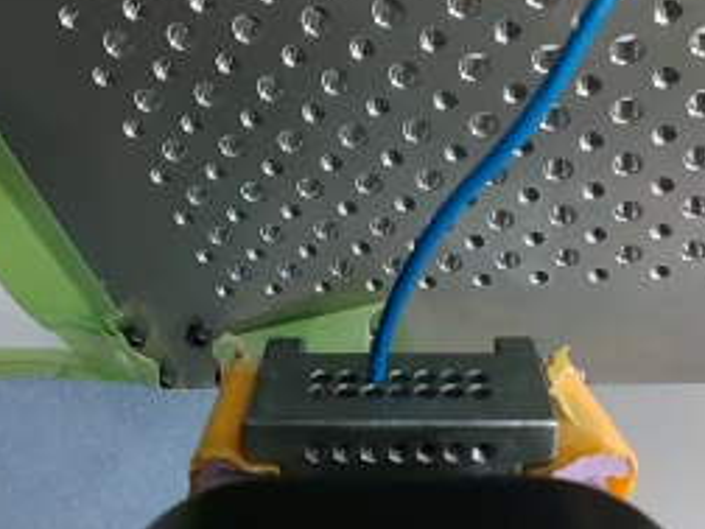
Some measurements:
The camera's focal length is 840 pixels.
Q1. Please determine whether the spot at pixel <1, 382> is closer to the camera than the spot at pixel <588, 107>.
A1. nope

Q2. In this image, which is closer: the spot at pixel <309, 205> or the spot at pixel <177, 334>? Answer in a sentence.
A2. Of the two, the spot at pixel <309, 205> and the spot at pixel <177, 334>, the one nearest the camera is the spot at pixel <309, 205>.

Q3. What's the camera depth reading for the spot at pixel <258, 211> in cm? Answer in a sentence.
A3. Judging by eye, the spot at pixel <258, 211> is 29.1 cm from the camera.

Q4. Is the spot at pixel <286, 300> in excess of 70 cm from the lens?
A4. nope

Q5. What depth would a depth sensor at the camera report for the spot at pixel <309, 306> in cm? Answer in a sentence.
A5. Looking through the camera, the spot at pixel <309, 306> is about 32.8 cm away.

